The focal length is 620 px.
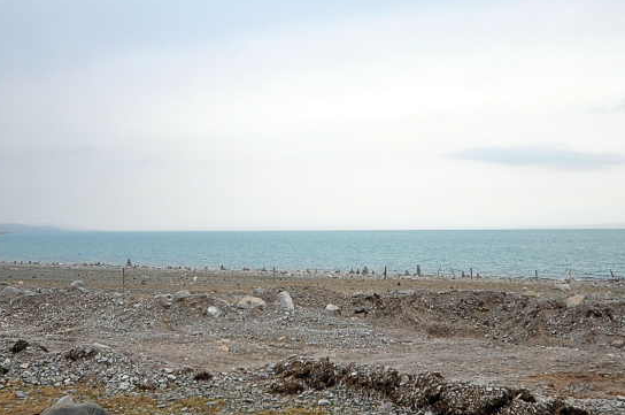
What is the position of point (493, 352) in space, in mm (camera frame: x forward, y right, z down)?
(26385, 7660, 6069)

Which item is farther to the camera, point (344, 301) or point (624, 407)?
point (344, 301)

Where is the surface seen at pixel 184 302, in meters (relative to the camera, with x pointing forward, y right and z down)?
(34.25, -6.87, 5.10)

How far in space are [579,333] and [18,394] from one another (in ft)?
74.4

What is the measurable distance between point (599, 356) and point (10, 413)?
20.5m

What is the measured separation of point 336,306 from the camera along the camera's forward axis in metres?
37.3

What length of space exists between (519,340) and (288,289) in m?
19.1

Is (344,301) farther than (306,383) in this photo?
Yes

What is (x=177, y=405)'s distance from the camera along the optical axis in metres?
18.0

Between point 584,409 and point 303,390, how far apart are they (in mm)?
7870

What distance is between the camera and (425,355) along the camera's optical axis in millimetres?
25632

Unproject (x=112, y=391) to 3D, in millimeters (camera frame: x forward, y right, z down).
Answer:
(19422, -6009, 5498)

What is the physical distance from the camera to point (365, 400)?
18.1 m

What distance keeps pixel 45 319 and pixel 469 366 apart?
73.3ft

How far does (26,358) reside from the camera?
22.1 metres

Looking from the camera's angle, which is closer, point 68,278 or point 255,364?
point 255,364

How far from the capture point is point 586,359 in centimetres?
2382

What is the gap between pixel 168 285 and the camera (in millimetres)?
57851

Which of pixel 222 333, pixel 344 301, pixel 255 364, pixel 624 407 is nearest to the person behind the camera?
pixel 624 407

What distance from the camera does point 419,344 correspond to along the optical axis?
28.5m

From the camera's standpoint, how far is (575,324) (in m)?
29.0

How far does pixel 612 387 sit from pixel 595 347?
855 centimetres

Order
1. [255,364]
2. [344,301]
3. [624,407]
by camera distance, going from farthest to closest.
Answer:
1. [344,301]
2. [255,364]
3. [624,407]
